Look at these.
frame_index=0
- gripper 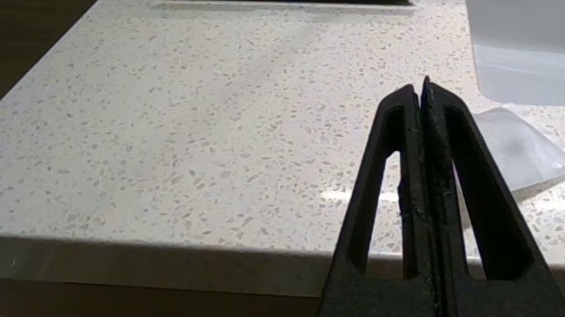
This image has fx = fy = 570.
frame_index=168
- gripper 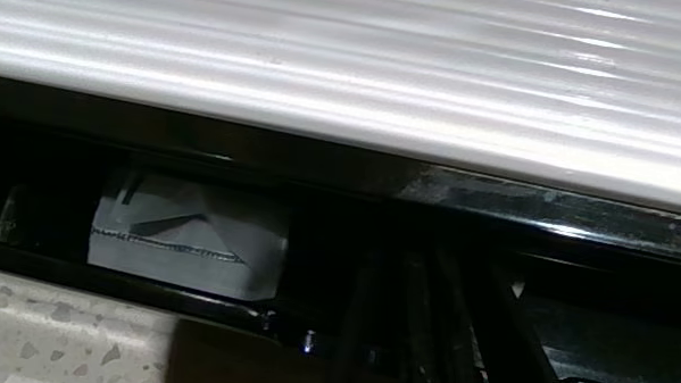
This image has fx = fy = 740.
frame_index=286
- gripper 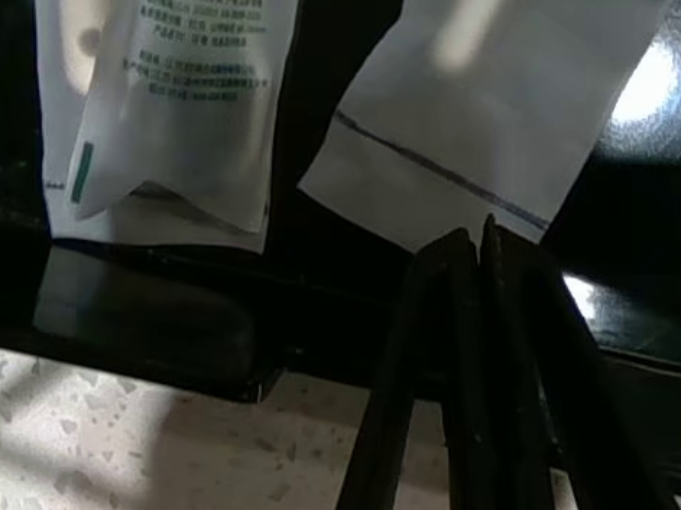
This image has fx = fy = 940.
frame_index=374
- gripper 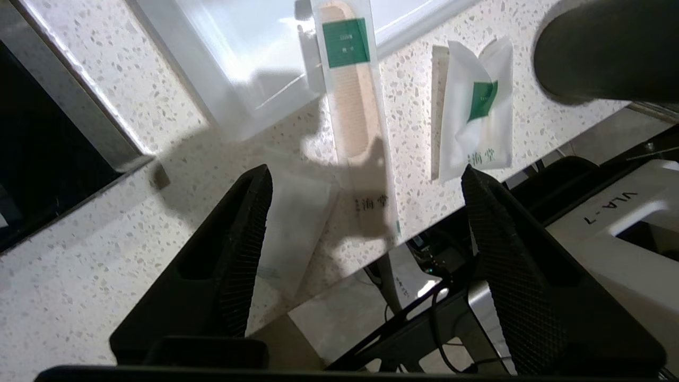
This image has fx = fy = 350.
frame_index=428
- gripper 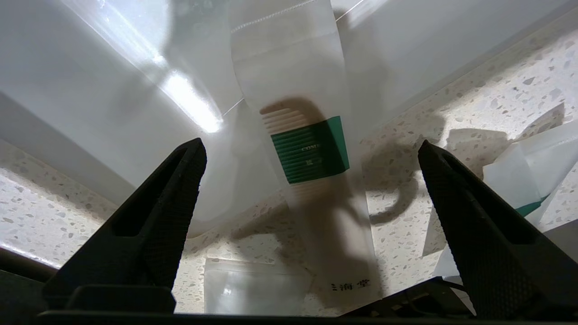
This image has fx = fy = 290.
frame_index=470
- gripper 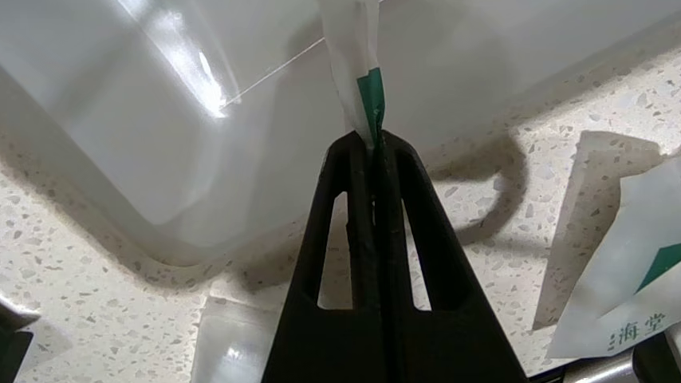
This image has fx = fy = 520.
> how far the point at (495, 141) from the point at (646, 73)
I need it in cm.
4.8 centimetres
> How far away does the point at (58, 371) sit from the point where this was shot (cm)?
21.4 centimetres
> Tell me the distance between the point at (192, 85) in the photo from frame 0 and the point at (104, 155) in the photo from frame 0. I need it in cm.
7.7 centimetres
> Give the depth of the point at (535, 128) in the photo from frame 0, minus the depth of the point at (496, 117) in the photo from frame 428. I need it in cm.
18.4 centimetres
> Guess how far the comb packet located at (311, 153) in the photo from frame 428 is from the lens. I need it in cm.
12.5 centimetres
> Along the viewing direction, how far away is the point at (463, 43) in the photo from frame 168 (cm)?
11.0 centimetres
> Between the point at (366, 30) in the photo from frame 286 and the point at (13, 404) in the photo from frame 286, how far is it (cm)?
11.6 centimetres
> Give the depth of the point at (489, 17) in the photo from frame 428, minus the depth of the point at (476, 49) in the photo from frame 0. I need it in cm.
-48.5 centimetres
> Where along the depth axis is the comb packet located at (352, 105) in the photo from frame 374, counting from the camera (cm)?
24.1 centimetres
